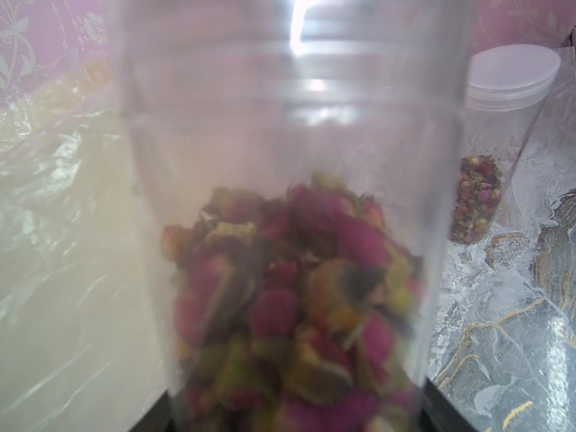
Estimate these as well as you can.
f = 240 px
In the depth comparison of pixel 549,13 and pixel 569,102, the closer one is pixel 569,102.
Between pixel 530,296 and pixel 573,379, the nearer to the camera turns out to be pixel 573,379.
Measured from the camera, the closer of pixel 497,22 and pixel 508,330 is pixel 508,330.
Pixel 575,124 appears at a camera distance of 308 mm.
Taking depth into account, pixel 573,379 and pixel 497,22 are 599 mm apart.
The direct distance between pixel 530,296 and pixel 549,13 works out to 535 mm.
